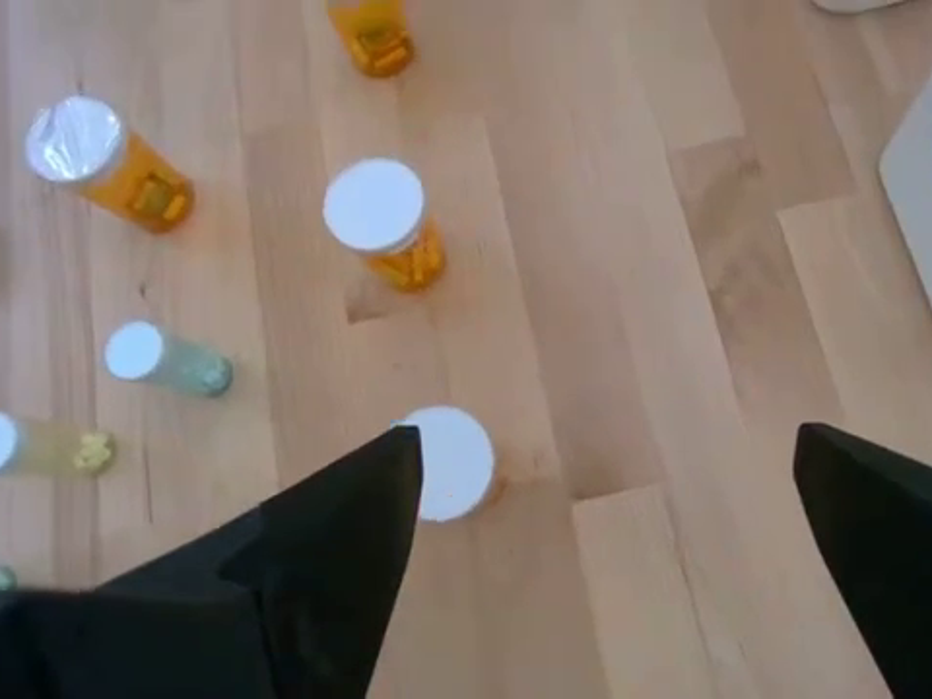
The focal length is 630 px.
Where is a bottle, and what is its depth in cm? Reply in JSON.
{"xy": [443, 463], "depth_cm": 24.9}
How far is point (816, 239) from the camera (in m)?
0.335
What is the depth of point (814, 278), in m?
0.329
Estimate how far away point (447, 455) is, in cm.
24.9
